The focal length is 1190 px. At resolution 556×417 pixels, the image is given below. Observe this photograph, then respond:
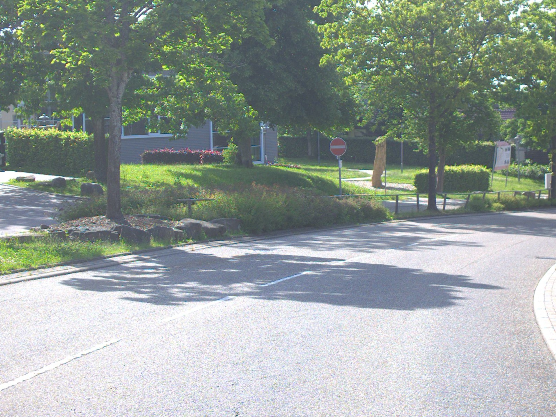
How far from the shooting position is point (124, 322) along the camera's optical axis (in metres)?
13.2

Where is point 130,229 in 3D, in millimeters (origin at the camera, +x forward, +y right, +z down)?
(24935, -3086, 447)

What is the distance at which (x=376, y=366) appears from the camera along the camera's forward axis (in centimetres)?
1033

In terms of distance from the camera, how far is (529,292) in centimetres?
1777

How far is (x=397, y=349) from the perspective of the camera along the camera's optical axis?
36.8ft

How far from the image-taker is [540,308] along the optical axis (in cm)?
1541

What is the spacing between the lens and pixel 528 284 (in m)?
19.1

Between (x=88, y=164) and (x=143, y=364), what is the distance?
42.9 metres

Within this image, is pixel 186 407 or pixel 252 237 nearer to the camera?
pixel 186 407

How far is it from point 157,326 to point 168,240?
12.3m

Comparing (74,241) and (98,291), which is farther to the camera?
(74,241)

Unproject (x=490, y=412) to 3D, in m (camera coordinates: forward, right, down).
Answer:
(8.28, 1.47, 1.40)

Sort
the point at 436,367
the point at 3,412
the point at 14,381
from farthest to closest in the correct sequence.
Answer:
the point at 436,367
the point at 14,381
the point at 3,412

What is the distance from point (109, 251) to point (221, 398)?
1358 centimetres

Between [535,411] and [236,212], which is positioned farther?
[236,212]

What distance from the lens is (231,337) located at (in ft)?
39.6

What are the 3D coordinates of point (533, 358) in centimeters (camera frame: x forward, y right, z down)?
(1086, 232, 135)

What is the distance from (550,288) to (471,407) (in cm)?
982

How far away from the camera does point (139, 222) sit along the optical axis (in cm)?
2615

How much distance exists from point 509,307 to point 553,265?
812 cm

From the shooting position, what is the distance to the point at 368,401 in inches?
339

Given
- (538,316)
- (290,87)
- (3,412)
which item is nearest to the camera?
(3,412)

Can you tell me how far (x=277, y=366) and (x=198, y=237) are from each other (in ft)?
54.1
